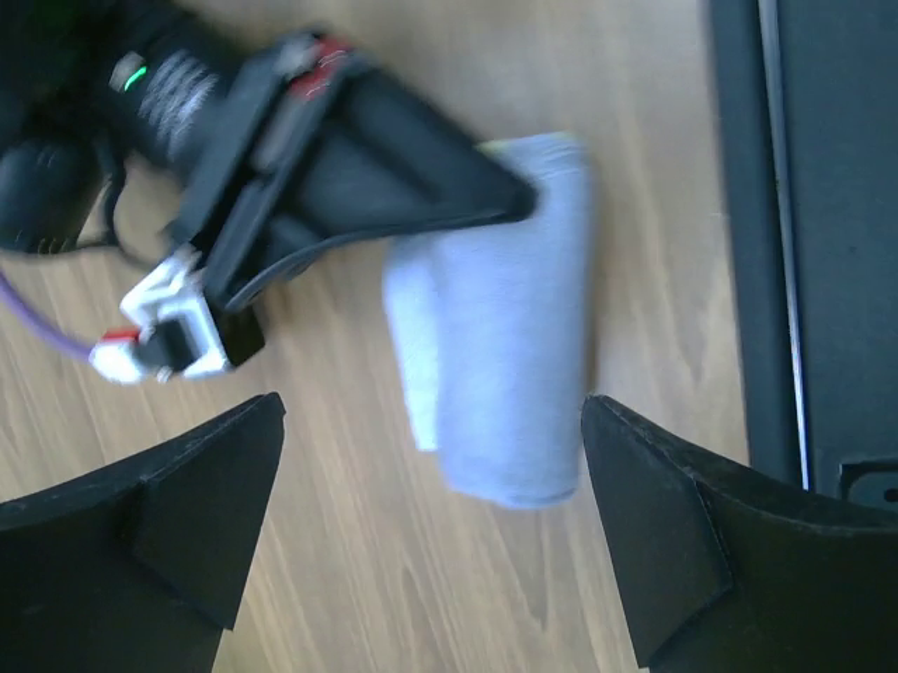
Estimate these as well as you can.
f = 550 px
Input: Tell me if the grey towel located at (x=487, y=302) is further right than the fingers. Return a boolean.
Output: True
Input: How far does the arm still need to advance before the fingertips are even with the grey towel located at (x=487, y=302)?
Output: 5.9 cm.
